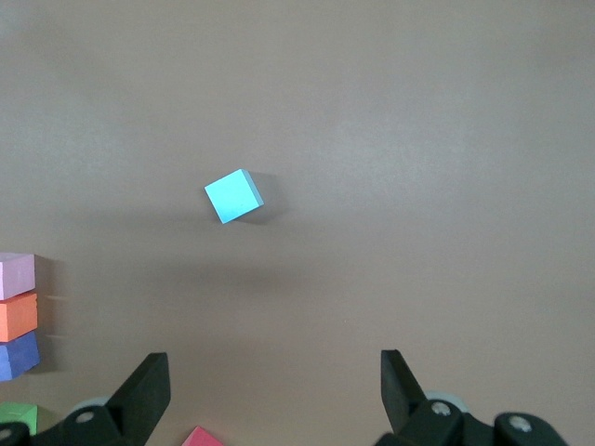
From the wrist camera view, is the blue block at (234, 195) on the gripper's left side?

yes

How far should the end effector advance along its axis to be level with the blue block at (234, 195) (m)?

0.355 m

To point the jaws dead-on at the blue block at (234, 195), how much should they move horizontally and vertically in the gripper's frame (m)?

left by 0.077 m, up by 0.060 m

